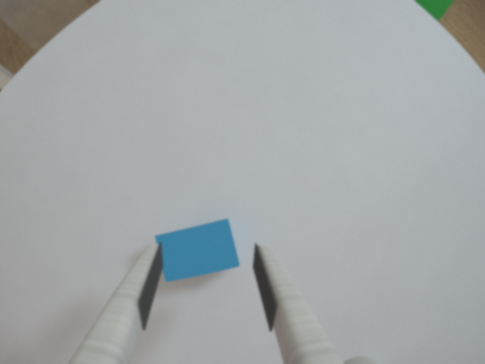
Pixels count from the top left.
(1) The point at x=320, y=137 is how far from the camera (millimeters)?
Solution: 178
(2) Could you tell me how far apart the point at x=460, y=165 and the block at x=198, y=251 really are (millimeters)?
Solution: 238
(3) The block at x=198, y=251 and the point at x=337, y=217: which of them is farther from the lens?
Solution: point at x=337, y=217
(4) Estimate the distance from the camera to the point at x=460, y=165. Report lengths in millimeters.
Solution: 177
